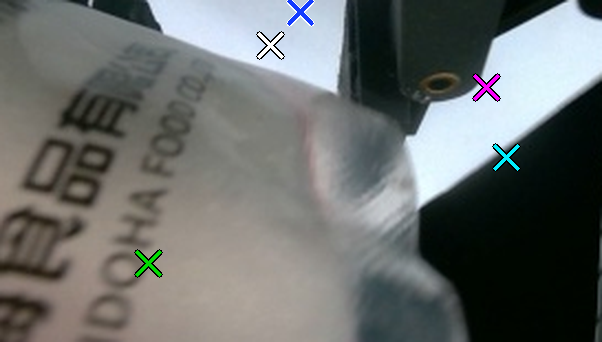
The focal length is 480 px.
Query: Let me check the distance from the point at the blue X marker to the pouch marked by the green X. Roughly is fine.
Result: 24 centimeters
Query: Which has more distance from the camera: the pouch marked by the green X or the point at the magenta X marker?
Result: the point at the magenta X marker
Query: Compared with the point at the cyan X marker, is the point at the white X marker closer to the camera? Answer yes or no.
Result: yes
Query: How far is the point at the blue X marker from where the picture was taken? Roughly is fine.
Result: 27 centimeters
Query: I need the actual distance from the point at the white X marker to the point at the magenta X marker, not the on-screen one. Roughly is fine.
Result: 17 centimeters
